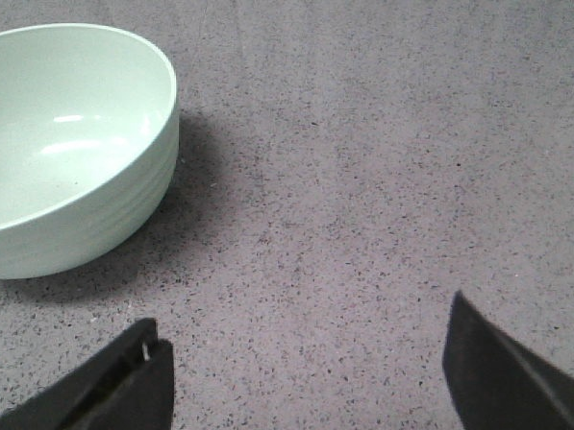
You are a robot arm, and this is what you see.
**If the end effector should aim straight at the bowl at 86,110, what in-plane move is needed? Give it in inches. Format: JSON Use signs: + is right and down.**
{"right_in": -6.7, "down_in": -0.7}

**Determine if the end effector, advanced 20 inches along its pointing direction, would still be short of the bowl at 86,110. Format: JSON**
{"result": false}

